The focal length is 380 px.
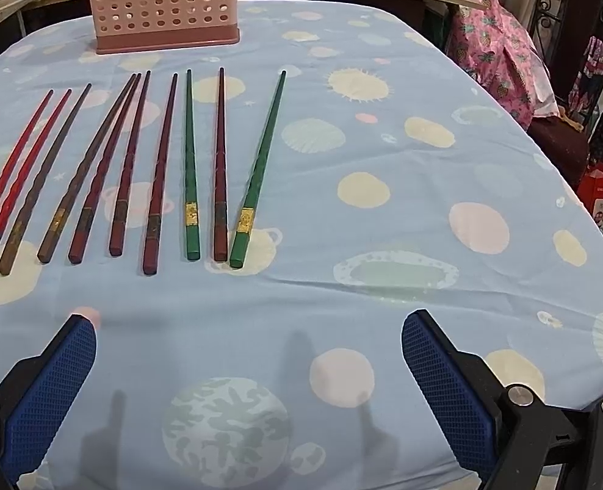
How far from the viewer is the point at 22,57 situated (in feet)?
1.257

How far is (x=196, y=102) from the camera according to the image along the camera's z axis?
308 millimetres

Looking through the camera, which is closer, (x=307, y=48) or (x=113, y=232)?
(x=113, y=232)

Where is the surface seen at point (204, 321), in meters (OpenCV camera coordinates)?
(-0.046, 0.038, 0.177)

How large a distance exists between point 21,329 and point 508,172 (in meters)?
0.360

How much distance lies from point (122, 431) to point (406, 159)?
25.4cm

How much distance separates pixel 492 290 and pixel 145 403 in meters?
0.193

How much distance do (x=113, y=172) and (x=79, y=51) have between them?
300mm

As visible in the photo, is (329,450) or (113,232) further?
(113,232)

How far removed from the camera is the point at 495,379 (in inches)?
3.20

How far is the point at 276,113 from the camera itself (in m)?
0.301

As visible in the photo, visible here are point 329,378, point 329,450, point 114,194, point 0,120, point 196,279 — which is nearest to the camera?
point 329,450

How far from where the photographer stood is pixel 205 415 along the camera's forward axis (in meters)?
0.146

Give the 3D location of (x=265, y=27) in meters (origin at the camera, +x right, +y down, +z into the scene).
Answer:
(-0.043, -0.296, 0.455)

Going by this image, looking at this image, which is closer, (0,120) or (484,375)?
(484,375)

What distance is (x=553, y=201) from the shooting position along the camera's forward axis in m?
0.265

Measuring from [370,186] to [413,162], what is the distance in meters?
0.051

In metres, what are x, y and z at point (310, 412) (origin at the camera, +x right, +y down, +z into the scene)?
(0.005, 0.072, 0.153)

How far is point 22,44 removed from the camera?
0.423m

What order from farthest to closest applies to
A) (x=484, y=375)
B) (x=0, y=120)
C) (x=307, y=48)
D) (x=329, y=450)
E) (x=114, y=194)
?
(x=307, y=48) → (x=0, y=120) → (x=114, y=194) → (x=329, y=450) → (x=484, y=375)

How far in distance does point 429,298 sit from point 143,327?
149 millimetres

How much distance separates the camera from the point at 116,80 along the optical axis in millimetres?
331

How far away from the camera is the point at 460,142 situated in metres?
0.301
